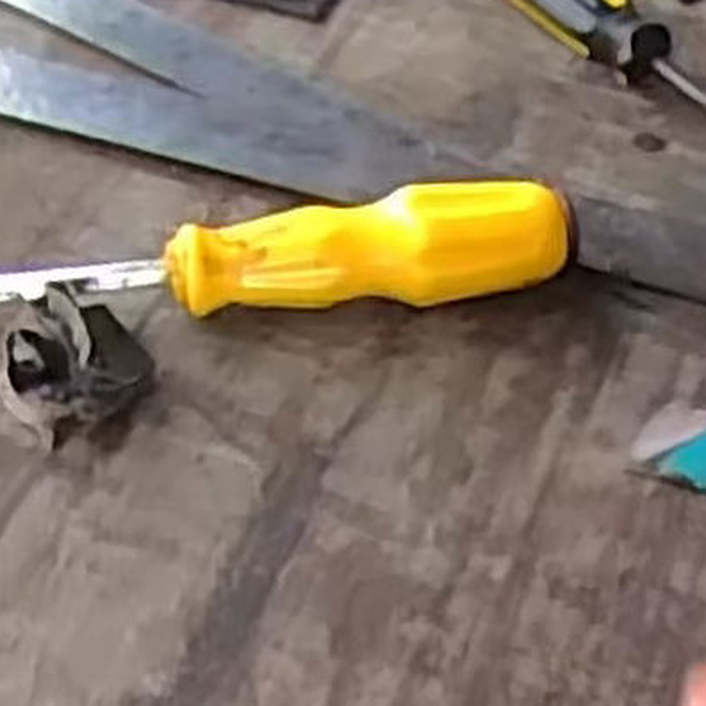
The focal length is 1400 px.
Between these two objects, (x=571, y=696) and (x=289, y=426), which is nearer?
(x=571, y=696)

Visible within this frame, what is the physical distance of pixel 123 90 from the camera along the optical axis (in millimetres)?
409

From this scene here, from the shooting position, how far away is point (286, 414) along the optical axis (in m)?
0.338

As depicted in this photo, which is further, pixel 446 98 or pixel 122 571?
pixel 446 98

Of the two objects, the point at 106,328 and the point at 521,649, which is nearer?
the point at 521,649

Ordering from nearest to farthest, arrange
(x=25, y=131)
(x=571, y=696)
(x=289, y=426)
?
(x=571, y=696)
(x=289, y=426)
(x=25, y=131)

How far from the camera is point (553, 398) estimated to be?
351mm

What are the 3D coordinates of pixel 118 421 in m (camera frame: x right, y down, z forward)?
(-0.056, 0.016, 0.332)

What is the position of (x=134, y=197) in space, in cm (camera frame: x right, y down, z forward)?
(-6.1, -4.3, 38.5)

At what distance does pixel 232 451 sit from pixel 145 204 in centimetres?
8.8

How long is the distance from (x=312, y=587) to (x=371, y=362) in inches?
2.75

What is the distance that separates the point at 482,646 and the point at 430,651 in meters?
0.011

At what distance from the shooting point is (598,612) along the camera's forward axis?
31.2 centimetres

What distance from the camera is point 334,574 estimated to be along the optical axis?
31.0 centimetres

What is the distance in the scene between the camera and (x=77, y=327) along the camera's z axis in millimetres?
314

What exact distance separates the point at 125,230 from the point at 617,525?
15.1cm

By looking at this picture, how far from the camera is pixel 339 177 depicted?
0.393 metres

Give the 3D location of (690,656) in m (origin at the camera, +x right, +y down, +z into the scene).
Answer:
(0.071, 0.064, 0.309)

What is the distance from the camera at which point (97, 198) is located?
38.3cm

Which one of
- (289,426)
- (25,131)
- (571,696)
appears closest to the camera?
(571,696)

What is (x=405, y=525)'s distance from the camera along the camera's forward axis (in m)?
0.321

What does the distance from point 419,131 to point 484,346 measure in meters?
0.084

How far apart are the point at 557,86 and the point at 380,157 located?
7.0cm
